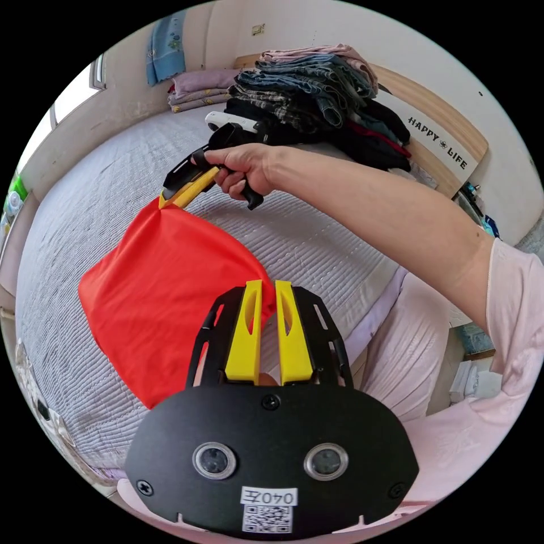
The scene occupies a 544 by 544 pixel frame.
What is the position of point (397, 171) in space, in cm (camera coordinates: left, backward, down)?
(-54.8, -48.8, -47.3)

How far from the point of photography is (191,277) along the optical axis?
19.8 centimetres

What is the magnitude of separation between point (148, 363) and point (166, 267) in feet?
0.459

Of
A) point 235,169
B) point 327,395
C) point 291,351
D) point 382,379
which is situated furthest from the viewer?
point 382,379

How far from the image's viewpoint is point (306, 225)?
0.288 metres

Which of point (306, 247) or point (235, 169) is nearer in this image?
point (235, 169)

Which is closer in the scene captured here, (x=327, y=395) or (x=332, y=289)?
(x=327, y=395)

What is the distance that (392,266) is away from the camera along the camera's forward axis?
28.8cm

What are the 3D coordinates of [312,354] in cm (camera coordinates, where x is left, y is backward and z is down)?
(-1.8, -6.9, 3.7)

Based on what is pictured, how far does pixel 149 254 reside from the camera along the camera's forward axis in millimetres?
212

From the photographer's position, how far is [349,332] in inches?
8.94

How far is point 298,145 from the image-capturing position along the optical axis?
1.504ft

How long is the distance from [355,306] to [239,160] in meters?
0.282

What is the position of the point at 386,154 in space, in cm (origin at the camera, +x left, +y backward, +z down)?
(-43.7, -42.0, -48.3)

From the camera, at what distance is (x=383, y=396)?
21.9 cm

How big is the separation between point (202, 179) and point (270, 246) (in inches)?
6.02

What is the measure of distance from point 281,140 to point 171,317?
60.0 cm

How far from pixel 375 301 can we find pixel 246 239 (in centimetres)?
25.3

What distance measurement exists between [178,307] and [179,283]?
0.111ft

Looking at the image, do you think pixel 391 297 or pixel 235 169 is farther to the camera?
pixel 391 297

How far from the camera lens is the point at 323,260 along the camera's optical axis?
26.3cm

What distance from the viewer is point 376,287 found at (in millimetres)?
262

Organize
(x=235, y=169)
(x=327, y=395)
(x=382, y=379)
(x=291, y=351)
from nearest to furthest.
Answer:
(x=327, y=395) < (x=291, y=351) < (x=235, y=169) < (x=382, y=379)
